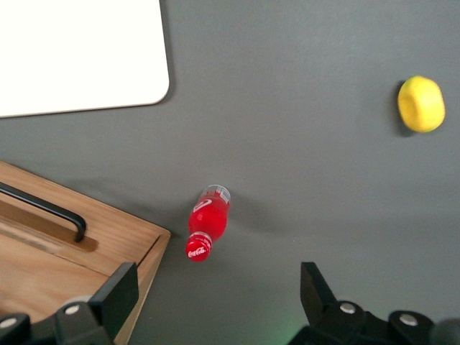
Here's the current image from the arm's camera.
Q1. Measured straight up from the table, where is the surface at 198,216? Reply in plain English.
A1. It's 0.130 metres up.

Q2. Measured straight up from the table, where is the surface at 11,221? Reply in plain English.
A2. Its height is 0.150 metres.

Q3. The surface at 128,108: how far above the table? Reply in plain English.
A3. It's 0.000 metres up.

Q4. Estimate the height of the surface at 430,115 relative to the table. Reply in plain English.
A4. It's 0.049 metres up.

